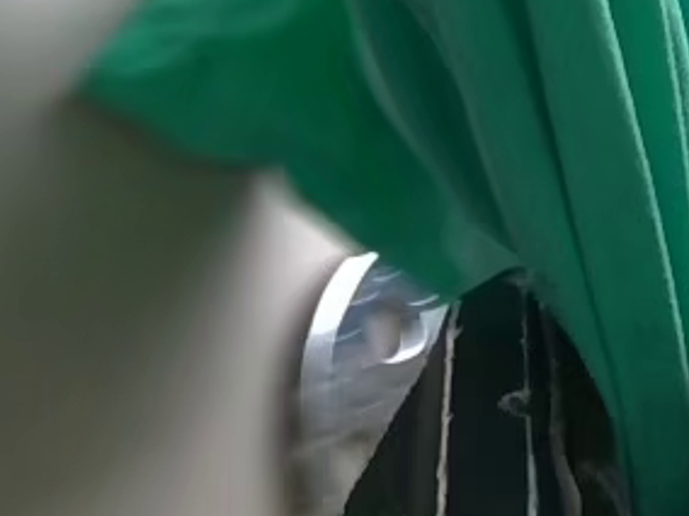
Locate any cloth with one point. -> 517,15
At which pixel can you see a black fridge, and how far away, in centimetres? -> I don't see the black fridge anywhere in the frame.
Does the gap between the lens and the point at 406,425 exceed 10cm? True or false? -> False.
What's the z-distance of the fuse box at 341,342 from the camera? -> I can't find the fuse box in this picture.
